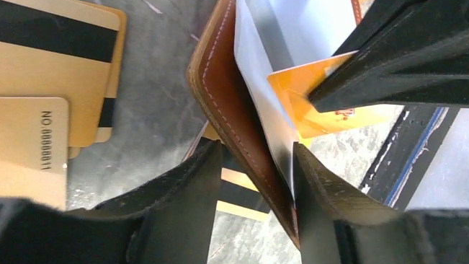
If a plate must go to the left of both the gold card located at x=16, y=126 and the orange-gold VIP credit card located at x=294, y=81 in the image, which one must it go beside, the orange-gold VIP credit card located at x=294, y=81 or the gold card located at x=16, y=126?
the gold card
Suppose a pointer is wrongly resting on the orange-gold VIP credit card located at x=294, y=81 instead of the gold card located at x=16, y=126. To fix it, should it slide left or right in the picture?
left
